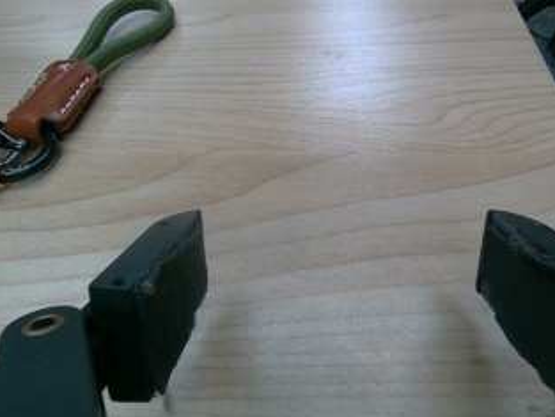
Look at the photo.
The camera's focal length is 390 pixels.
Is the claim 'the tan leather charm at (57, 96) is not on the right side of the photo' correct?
Yes
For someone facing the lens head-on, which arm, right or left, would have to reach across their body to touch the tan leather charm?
Left
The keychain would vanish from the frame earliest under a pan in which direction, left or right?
Right
